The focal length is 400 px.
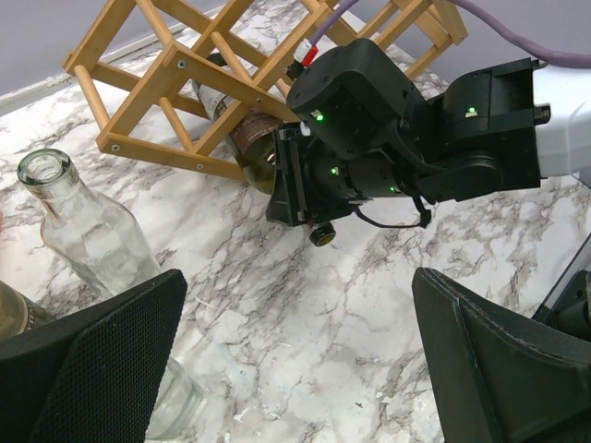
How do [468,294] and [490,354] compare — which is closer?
[490,354]

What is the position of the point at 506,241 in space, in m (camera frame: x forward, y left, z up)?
(0.559, -0.305, -0.029)

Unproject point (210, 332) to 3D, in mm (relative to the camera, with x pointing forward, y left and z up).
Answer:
(461, 97, -127)

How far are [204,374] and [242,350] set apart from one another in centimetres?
4.7

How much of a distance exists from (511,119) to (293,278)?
32.7 cm

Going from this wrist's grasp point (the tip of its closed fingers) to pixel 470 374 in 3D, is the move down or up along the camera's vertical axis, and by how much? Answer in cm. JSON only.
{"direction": "down", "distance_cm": 1.7}

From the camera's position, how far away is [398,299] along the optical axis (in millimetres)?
501

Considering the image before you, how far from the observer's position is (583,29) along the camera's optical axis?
1.802 ft

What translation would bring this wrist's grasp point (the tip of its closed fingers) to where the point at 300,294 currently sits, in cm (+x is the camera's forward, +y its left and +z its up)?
(34.4, -0.6, -7.0)

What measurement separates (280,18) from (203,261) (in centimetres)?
50.2

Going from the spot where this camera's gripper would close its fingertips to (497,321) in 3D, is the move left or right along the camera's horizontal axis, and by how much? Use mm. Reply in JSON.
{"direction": "right", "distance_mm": 46}

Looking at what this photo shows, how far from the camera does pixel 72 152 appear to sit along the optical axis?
0.563 meters

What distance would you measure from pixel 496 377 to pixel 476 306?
0.068 ft

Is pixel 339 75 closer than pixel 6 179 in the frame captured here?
Yes

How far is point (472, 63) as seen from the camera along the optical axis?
27.42 inches

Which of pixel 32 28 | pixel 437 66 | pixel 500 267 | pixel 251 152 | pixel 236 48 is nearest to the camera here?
pixel 251 152

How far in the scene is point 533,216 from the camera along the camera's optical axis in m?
0.584

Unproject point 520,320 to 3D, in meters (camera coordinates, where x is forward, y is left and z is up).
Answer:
(0.091, -0.053, -0.024)

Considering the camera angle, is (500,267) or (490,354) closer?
(490,354)

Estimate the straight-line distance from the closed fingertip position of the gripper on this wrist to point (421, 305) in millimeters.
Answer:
46

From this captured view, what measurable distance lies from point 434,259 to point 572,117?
0.335 meters

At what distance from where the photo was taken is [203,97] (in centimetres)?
48.4

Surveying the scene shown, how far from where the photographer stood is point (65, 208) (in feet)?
0.879

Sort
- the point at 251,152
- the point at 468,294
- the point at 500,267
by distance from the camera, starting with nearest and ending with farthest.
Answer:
the point at 468,294 < the point at 251,152 < the point at 500,267

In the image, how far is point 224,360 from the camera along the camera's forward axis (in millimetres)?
447

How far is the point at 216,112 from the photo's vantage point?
1.551 feet

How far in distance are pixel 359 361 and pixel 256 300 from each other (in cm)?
14.2
